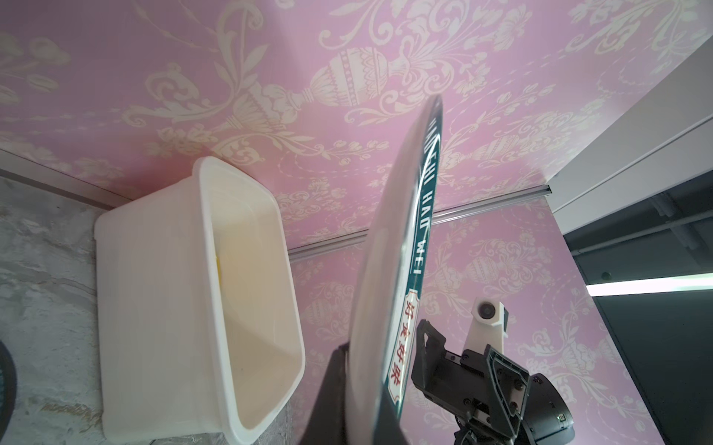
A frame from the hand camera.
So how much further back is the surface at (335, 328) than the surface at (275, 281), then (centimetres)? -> ~33.5 cm
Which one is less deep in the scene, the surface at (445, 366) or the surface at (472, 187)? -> the surface at (445, 366)
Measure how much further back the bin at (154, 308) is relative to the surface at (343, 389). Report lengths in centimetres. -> ~22.9 cm
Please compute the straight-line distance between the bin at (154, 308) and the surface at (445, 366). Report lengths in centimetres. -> ~36.4 cm
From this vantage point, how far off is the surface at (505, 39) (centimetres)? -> ~30.7 cm
